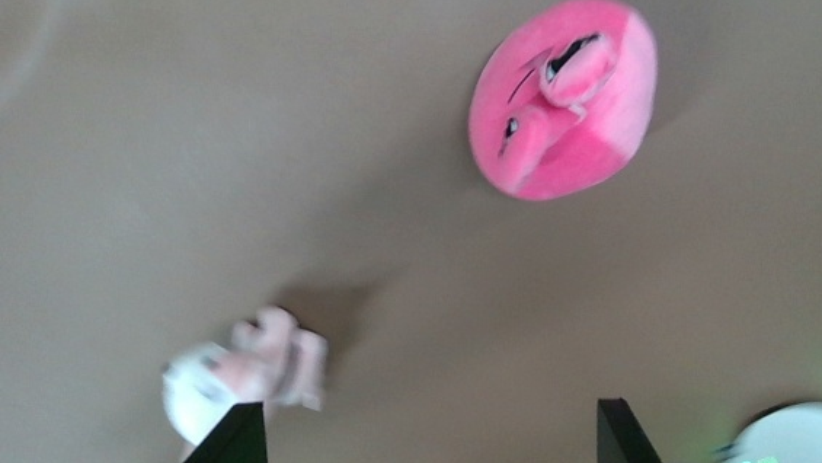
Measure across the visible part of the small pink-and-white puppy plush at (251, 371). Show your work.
True span ≈ 19.2 cm
Endpoints: (163, 402), (327, 346)
Apparent span = √((327 − 163)² + (402 − 346)²) = 173 px
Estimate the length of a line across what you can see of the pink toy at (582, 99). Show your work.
True span ≈ 15.0 cm
Endpoints: (477, 87), (651, 108)
Apparent span = √((651 − 477)² + (108 − 87)²) = 175 px
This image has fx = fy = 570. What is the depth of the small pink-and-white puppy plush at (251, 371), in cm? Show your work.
Depth = focal length × true span ÷ apparent span = 570 × 19.2 ÷ 173 = 63.3 cm
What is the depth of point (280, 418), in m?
0.800
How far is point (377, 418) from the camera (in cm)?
77.9
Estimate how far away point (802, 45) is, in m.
0.526
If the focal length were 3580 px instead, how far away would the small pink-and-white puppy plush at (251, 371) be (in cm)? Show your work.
Depth = focal length × true span ÷ apparent span = 3580 × 19.2 ÷ 173 = 397.3 cm
